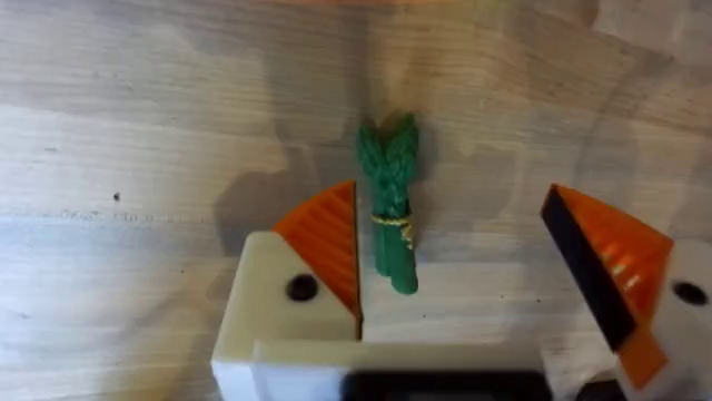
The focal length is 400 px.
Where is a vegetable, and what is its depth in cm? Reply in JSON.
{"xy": [388, 206], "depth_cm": 21.8}
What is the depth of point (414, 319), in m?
0.278
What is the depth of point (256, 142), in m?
0.208
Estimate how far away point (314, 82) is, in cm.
20.7
